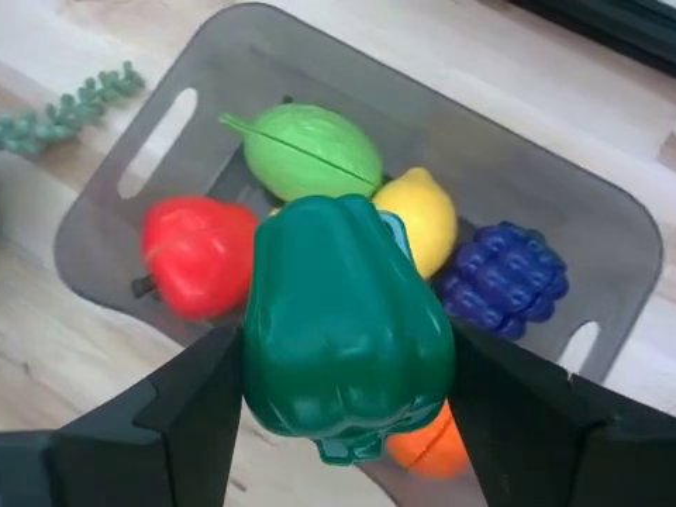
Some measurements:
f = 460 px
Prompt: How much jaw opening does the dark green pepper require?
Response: 0.041 metres

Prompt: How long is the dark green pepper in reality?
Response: 0.058 metres

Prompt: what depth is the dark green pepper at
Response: 0.082 metres

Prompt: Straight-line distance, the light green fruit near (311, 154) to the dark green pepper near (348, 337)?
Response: 0.141 metres

